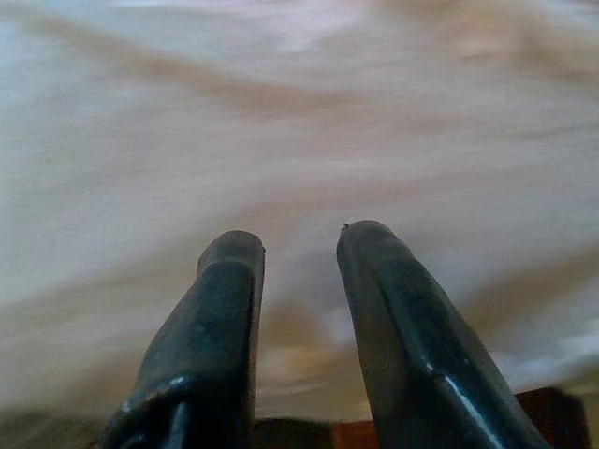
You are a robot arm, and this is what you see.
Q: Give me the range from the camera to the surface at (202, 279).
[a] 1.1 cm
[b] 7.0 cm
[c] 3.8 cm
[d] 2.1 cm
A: b
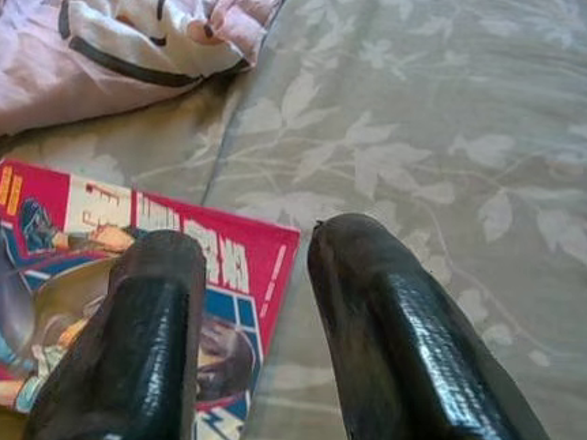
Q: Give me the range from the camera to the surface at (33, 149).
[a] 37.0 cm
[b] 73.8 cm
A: a
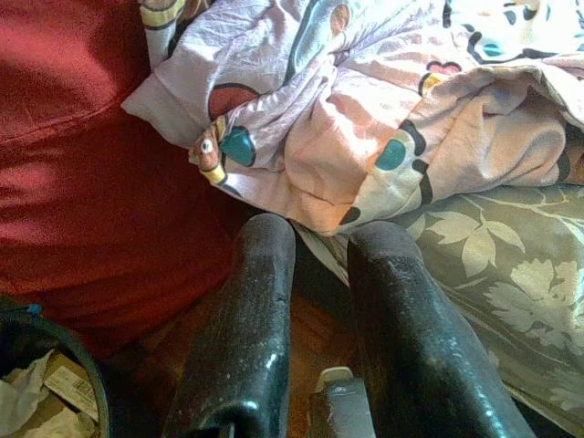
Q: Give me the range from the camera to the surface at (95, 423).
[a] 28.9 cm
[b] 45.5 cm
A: b
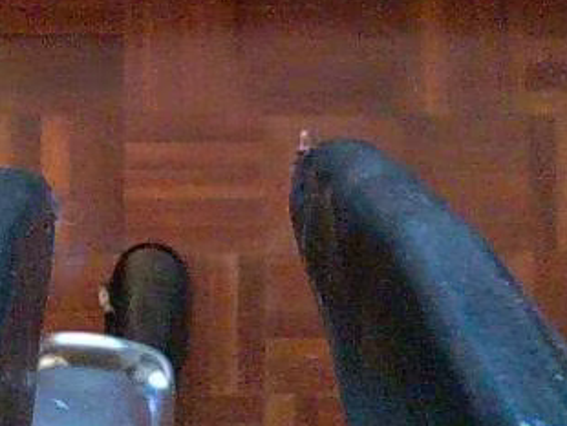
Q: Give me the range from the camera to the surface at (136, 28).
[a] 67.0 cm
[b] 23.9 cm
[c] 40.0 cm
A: a
